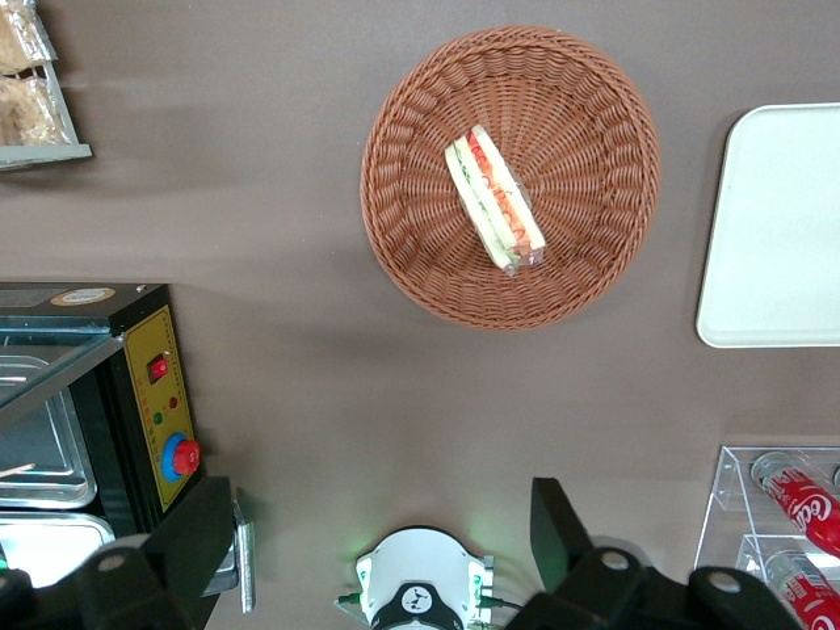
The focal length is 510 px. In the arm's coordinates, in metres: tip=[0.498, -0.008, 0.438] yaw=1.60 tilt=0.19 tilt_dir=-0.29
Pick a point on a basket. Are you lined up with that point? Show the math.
Basket: pixel (420, 263)
Where the gripper would land: (432, 238)
Offset right in the picture: about -0.013 m
Offset up in the picture: about -0.025 m
Picture right, in the arm's axes = (cos(yaw), sin(yaw)) = (cos(1.60), sin(1.60)) = (-0.029, 1.000)
Picture up, in the arm's axes = (-sin(yaw), cos(yaw)) = (-1.000, -0.029)
Move = offset right * picture right + offset up * picture up = -0.013 * (-0.029, 1.000) + (-0.025) * (-1.000, -0.029) = (0.025, -0.012) m
Goal = tip + move = (0.498, -0.008) + (0.025, -0.012) = (0.523, -0.020) m
Length of the move = sqrt(0.025^2 + (-0.012)^2) = 0.028 m
Lined up (within 0.02 m)? 0.028 >= 0.02, so no
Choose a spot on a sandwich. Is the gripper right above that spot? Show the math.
Sandwich: pixel (495, 200)
Where the gripper would land: (432, 238)
Offset right in the picture: about 0.062 m
Offset up in the picture: about 0.051 m
Picture right, in the arm's axes = (cos(yaw), sin(yaw)) = (cos(1.60), sin(1.60)) = (-0.029, 1.000)
Picture up, in the arm's axes = (-sin(yaw), cos(yaw)) = (-1.000, -0.029)
Move = offset right * picture right + offset up * picture up = 0.062 * (-0.029, 1.000) + 0.051 * (-1.000, -0.029) = (-0.053, 0.061) m
Goal = tip + move = (0.498, -0.008) + (-0.053, 0.061) = (0.445, 0.053) m
Length of the move = sqrt((-0.053)^2 + 0.061^2) = 0.081 m
Lined up (within 0.02 m)? 0.081 >= 0.02, so no
